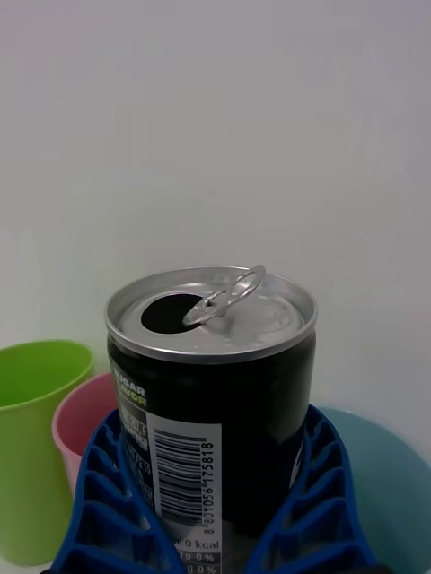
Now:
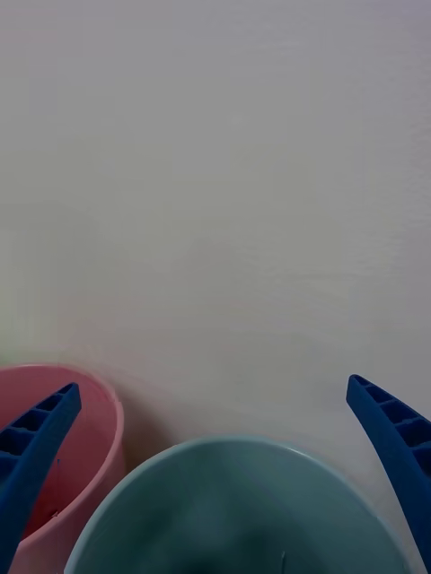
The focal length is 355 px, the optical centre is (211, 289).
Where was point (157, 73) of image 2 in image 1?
[251, 164]
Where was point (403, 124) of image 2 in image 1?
[412, 189]
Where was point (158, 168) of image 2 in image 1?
[250, 221]
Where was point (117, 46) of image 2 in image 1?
[225, 149]
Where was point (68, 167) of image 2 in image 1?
[186, 222]
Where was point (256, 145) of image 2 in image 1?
[317, 205]
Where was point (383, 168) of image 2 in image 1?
[402, 216]
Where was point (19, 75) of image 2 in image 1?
[157, 167]
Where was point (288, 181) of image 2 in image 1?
[339, 227]
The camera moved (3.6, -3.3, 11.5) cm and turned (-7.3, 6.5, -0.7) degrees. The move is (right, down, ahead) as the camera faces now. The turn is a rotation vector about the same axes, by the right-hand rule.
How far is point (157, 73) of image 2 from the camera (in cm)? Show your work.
In image 1: (251, 164)
Lens distortion: small
Corrected for the turn = (251, 164) rotated by (7.3, -6.5, 0.7) degrees = (213, 112)
Shift in x = 213 - 157 = 56 px
Pixels from centre = 213 - 211 = 2 px
Depth = (focal length * move right - pixels from centre * move ahead) / shift = (355 * 3.6 - 2 * 11.5) / 56 = (1278 - 23) / 56 = 1255 / 56 = 22.4 cm
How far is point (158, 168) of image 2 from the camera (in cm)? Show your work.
In image 1: (250, 221)
Lens distortion: small
Corrected for the turn = (250, 221) rotated by (7.3, -6.5, 0.7) degrees = (211, 173)
Shift in x = 211 - 158 = 53 px
Pixels from centre = 211 - 211 = 0 px
Depth = (focal length * move right - pixels from centre * move ahead) / shift = (355 * 3.6 - 0 * 11.5) / 53 = (1278 - 0) / 53 = 1278 / 53 = 24.1 cm
